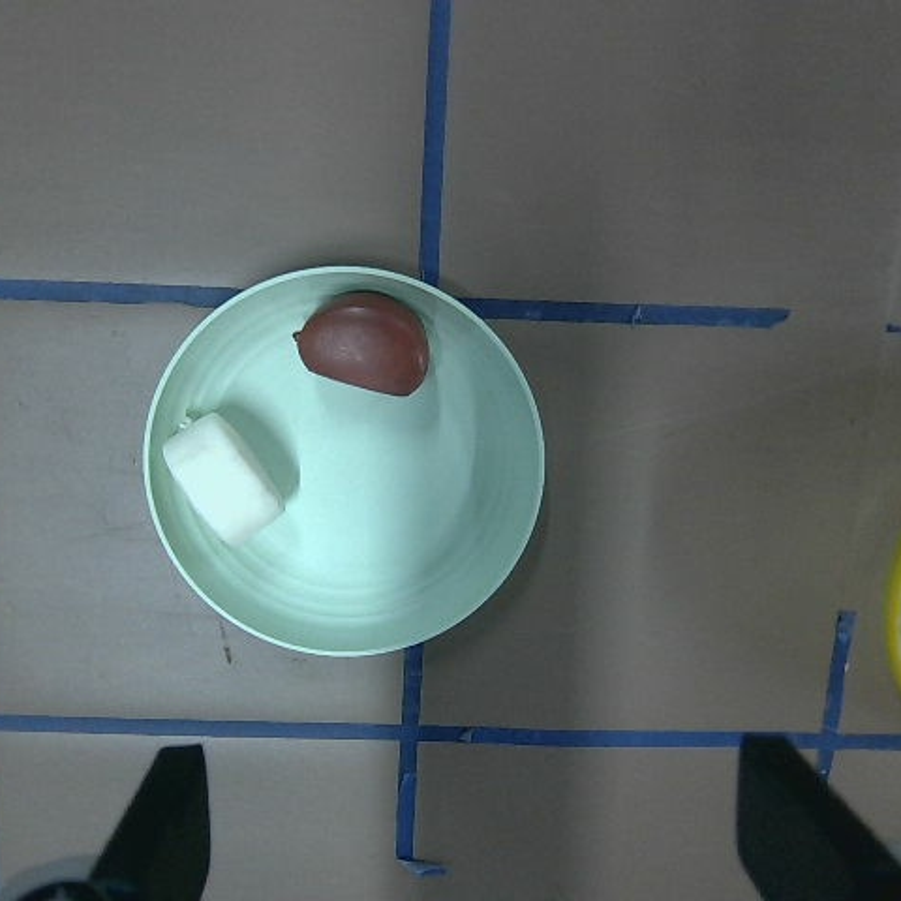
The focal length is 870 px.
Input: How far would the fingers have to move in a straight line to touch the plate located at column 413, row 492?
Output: Approximately 0.304 metres.
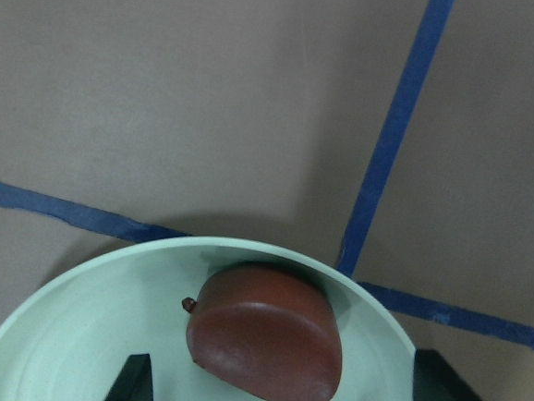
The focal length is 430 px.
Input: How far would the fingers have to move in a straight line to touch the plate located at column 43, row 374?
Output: Approximately 0.104 metres.
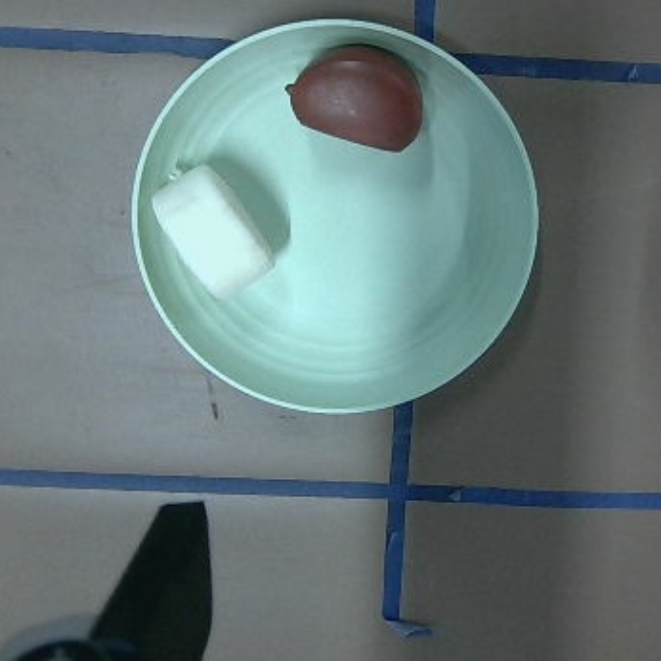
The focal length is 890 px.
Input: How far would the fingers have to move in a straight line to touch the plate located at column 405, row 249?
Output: Approximately 0.306 metres.
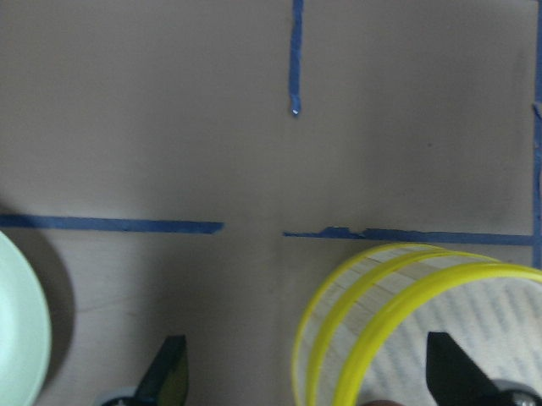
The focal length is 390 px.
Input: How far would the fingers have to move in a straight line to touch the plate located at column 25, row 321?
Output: Approximately 0.273 metres.
